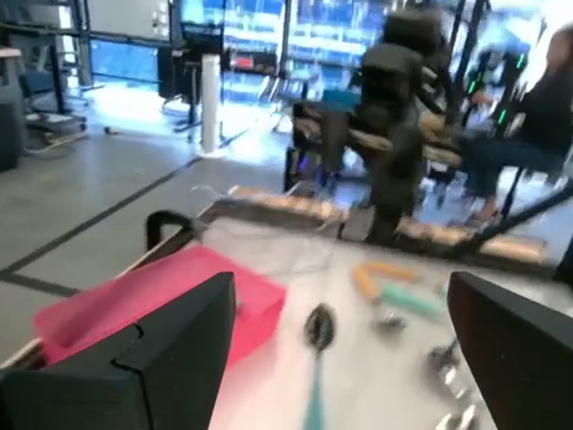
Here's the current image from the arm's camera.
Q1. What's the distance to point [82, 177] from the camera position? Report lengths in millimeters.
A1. roughly 3062 mm

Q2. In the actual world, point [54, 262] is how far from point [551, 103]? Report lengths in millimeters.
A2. roughly 2768 mm

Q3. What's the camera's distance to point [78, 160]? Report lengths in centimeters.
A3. roughly 338.6 cm

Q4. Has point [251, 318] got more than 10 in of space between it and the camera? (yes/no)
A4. yes

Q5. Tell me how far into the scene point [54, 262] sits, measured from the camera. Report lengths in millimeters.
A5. roughly 2054 mm

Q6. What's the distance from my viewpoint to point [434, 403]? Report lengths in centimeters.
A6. roughly 47.2 cm

